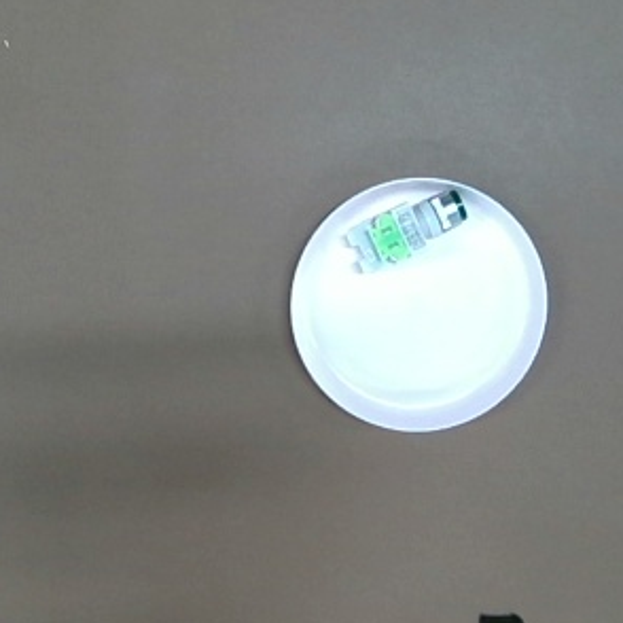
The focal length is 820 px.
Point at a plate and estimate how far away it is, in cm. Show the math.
Pixel: (420, 340)
Endpoints: (291, 305), (547, 305)
Apparent size = 547 - 291 = 256 px
True size ≈ 18.5 cm
Distance from the camera = focal length * true size / apparent size = 820 * 18.5 / 256 = 59.3 cm
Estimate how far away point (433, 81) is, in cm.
58.3
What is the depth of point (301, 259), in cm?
58.7
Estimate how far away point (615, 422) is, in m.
0.615
